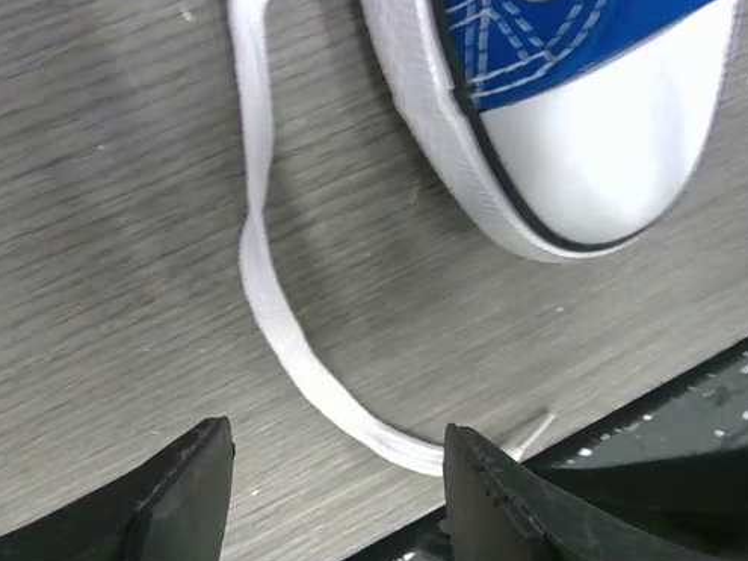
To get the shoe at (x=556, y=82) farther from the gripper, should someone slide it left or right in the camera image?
right
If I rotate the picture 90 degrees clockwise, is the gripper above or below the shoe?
above
